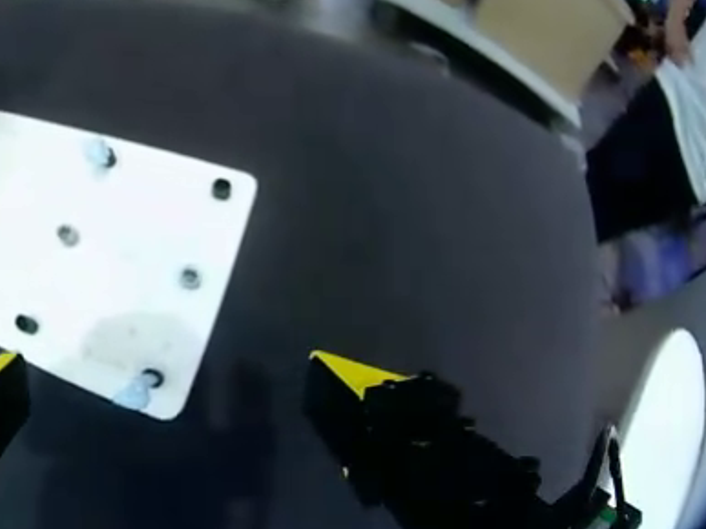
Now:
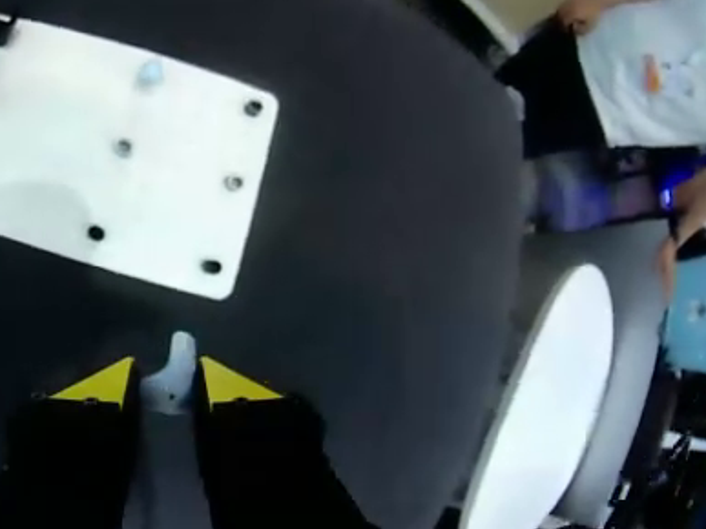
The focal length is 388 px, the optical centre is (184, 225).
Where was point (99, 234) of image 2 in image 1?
[31, 326]
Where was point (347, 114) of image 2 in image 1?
[350, 188]
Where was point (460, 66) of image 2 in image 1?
[497, 118]
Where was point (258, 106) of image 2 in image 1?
[226, 186]
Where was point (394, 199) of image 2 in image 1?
[420, 291]
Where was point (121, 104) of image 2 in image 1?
[71, 190]
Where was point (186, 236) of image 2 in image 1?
[126, 338]
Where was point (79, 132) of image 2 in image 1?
[28, 218]
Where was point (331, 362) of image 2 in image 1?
[322, 508]
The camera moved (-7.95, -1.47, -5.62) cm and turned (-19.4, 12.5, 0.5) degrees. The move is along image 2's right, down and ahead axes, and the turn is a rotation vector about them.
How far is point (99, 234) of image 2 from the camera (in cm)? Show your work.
Match in image 1: (31, 326)
Lens distortion: too large to triangulate
Depth ≈ 25.2 cm
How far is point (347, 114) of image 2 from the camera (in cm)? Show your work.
Match in image 1: (350, 188)
Lens distortion: too large to triangulate
Depth ≈ 29.6 cm
